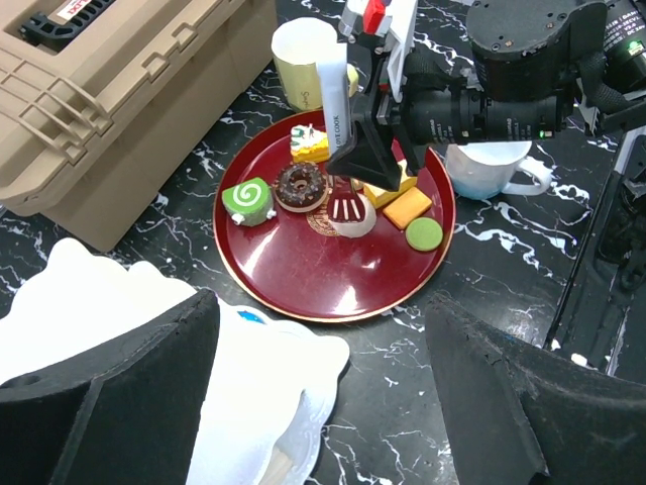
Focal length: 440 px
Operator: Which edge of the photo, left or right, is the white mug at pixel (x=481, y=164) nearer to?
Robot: right
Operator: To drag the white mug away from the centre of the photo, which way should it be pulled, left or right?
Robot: right
